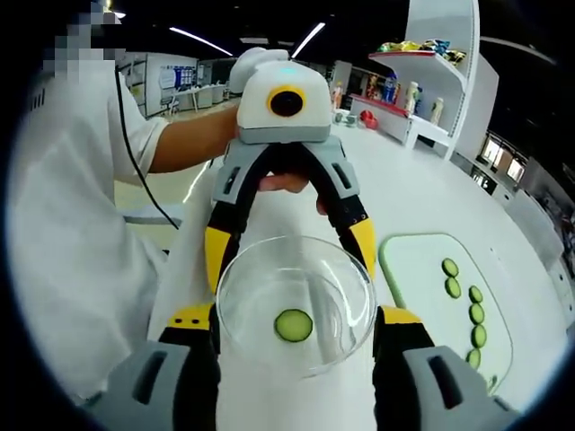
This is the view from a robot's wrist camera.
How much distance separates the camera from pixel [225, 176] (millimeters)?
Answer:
144 mm.
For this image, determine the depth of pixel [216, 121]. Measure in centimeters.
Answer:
22 cm.
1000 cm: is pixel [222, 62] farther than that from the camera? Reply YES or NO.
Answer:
NO.
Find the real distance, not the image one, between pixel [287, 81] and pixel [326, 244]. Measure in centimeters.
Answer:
13 cm.
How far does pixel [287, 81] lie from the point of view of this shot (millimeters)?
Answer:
103 mm.
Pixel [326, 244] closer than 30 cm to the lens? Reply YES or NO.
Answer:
YES.
